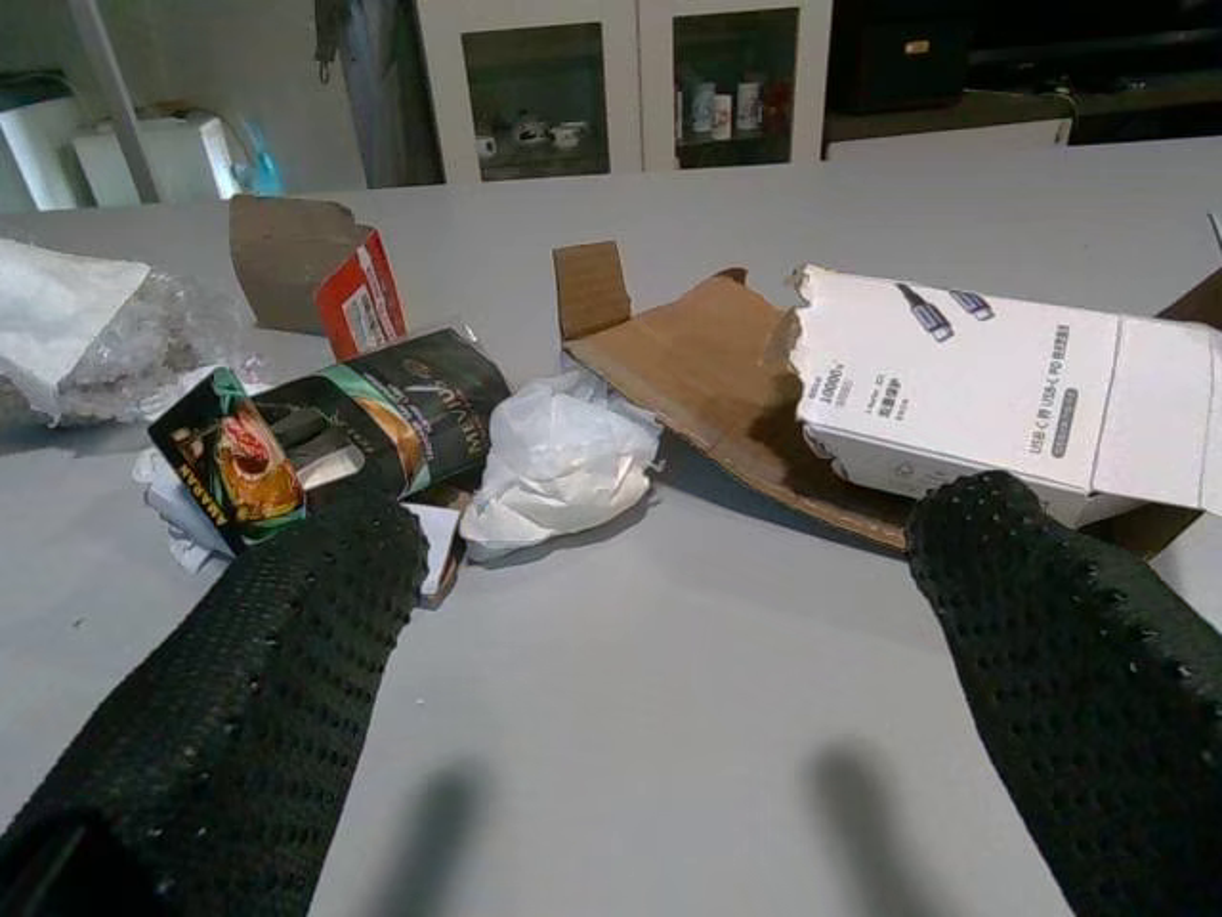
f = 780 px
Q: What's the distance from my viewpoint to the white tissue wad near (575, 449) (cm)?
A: 21.2
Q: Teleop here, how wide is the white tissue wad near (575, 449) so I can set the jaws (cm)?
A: 5.3
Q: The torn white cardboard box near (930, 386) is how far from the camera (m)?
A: 0.201
